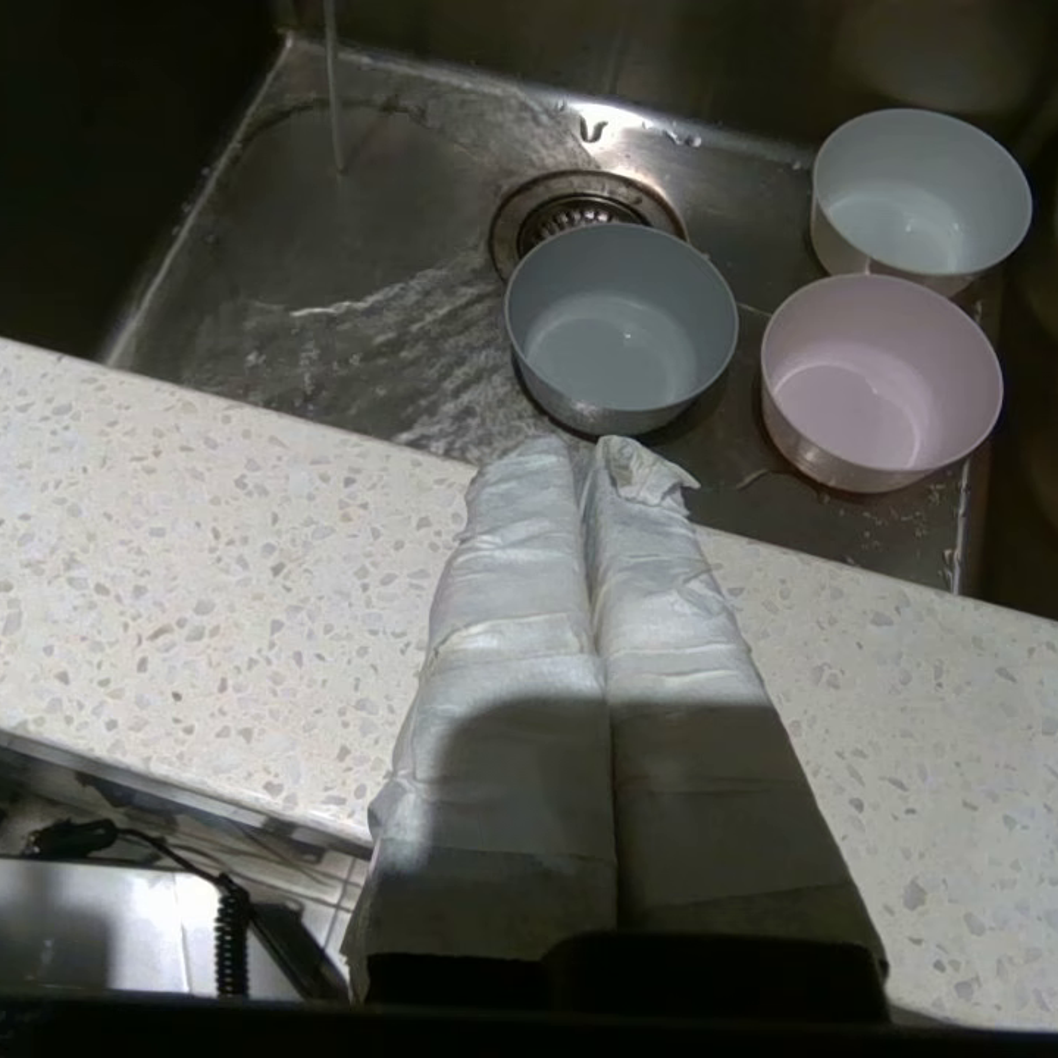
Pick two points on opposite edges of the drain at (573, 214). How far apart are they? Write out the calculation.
Real size ≈ 11.0 cm
Edges: (490, 234), (658, 195)
Size in pixels = sqrt((658 - 490)^2 + (234 - 195)^2) = 172 px
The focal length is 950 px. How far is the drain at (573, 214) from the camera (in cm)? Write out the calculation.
Depth = focal length * real size / size in pixels = 950 * 11.0 / 172 = 60.8 cm
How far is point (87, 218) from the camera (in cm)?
47.7
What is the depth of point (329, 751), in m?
0.218
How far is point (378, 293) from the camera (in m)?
0.552
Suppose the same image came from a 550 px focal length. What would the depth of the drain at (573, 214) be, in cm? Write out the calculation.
Depth = focal length * real size / size in pixels = 550 * 11.0 / 172 = 35.2 cm
